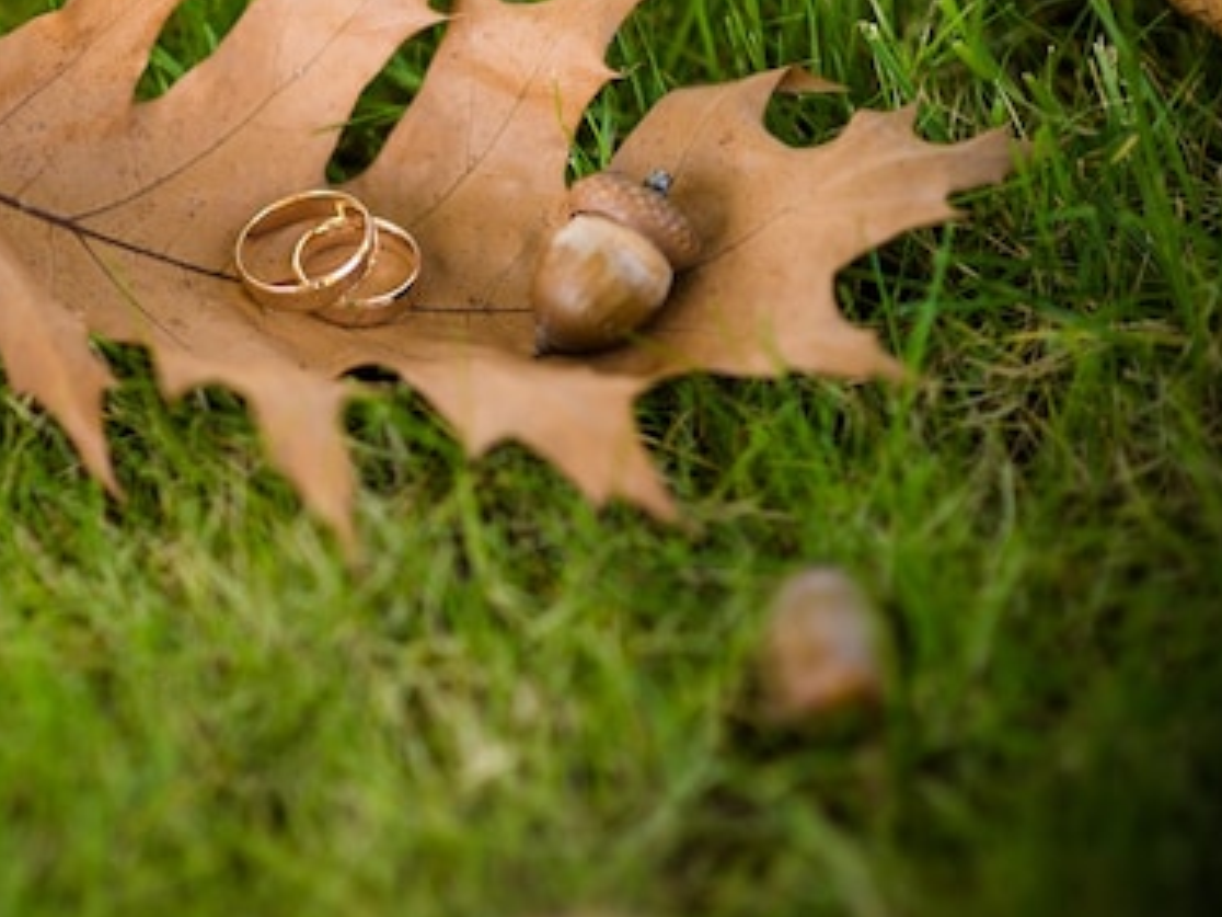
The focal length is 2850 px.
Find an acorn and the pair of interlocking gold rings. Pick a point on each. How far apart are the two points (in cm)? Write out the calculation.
Acorn: at (609, 264), depth ≈ 39.1 cm
Pair of interlocking gold rings: at (330, 258), depth ≈ 41.7 cm
Difference in the image plane ≈ 3.8 cm
Depth difference = 41.7 − 39.1 = 2.6 cm
Straight-line distance = √(difference in the image plane² + depth difference²) = √(3.8² + 2.6²) = 4.6 cm
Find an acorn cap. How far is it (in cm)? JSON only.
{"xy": [638, 215], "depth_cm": 40.1}
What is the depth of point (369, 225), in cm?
41.0
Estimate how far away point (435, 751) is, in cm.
36.8
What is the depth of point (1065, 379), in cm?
40.6
